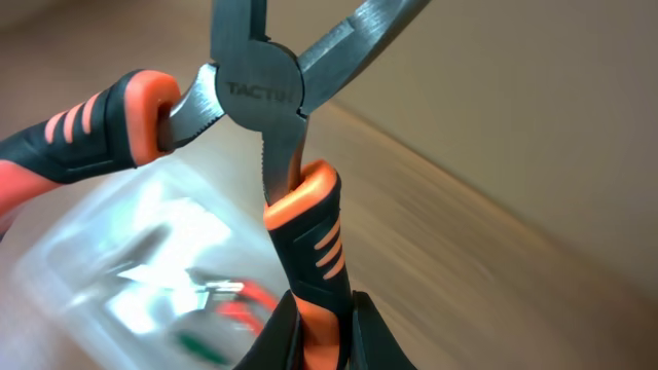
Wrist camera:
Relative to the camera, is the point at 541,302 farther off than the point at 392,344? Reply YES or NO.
YES
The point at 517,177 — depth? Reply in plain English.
It's about 0.456m away.
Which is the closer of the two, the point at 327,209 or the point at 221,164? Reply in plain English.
the point at 327,209
